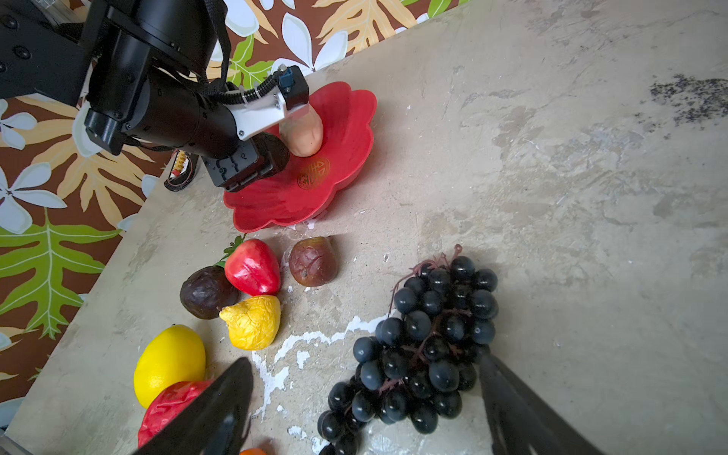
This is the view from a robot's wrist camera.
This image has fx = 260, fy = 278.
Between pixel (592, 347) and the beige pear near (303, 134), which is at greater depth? the beige pear near (303, 134)
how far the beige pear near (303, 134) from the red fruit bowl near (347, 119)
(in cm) 6.7 cm
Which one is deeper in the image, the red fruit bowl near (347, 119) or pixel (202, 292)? the red fruit bowl near (347, 119)
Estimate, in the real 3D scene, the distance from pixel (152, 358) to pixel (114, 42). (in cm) 27.5 cm
